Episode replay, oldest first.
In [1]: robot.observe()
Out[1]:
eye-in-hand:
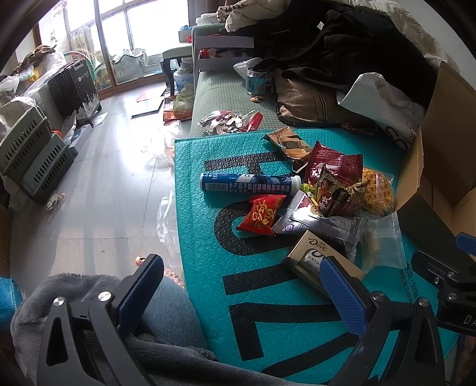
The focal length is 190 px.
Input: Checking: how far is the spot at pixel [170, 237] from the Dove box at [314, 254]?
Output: 14.5 in
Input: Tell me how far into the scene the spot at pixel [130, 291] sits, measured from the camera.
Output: 2.6 in
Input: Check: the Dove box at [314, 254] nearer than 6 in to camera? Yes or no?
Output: no
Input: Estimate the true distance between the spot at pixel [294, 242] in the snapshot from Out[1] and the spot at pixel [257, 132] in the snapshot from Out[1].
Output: 9.1 in
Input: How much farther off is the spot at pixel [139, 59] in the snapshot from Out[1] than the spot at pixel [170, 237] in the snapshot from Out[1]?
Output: 50.3 in
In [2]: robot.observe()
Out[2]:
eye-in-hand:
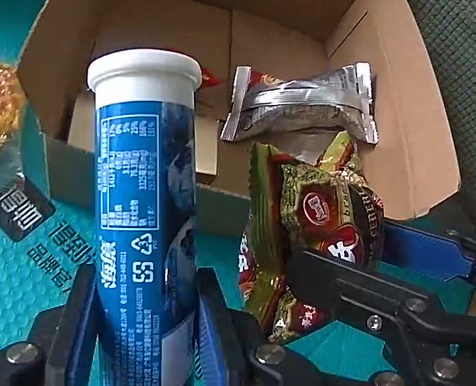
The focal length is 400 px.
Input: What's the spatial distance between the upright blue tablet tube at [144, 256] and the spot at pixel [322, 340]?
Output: 9.3 in
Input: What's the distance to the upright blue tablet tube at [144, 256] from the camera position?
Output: 3.8 in
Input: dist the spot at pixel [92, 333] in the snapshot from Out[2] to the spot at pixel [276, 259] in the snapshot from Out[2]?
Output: 2.6 in
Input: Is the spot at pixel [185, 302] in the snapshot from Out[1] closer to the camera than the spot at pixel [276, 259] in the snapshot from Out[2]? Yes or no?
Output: no
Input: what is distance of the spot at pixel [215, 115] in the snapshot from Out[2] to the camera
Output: 12.6 in
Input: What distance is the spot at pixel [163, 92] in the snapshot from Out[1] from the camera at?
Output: 56.7 in
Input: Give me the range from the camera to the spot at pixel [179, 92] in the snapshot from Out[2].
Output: 4.1 in
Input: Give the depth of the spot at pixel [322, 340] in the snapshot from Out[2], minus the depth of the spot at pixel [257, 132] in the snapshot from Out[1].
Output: -2.9 in
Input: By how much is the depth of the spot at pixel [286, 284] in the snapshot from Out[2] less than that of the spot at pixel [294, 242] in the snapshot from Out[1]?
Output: 4.0 in
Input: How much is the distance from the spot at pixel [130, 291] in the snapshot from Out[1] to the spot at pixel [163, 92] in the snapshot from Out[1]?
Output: 70.6 in
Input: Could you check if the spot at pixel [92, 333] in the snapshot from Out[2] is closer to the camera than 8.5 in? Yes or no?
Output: yes
